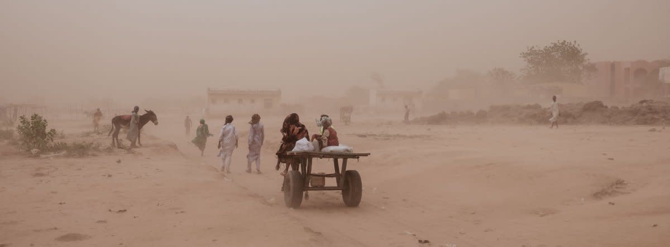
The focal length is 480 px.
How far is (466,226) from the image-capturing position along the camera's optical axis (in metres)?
7.74

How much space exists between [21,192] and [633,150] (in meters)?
12.8

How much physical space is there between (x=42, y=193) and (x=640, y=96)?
51.9 meters

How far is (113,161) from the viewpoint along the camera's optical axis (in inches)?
498

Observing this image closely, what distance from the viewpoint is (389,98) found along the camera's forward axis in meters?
60.5

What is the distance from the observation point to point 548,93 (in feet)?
170

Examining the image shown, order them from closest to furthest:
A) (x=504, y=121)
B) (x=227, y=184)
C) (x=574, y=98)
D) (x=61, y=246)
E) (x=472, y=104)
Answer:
(x=61, y=246) → (x=227, y=184) → (x=504, y=121) → (x=574, y=98) → (x=472, y=104)

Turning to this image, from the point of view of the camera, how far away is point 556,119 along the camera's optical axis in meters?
21.3

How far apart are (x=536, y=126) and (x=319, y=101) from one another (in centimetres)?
4607

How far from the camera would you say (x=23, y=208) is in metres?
7.06

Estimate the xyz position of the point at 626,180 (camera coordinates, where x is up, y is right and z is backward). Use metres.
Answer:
(-1.05, 5.30, -8.73)

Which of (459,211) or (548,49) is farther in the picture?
(548,49)

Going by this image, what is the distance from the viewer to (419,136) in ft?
67.4

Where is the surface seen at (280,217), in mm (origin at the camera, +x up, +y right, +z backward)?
(-1342, -779, -6871)

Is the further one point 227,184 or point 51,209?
point 227,184

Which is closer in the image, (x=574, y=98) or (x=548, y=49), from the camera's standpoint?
(x=574, y=98)

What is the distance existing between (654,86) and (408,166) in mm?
45514

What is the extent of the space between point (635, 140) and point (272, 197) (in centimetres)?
1123

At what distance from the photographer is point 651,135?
1550cm

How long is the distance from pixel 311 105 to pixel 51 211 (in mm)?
61752

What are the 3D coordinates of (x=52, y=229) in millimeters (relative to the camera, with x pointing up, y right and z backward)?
(-1323, -3507, -5957)

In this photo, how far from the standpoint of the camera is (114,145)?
16.2m

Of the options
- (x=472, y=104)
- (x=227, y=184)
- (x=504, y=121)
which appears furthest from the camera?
(x=472, y=104)
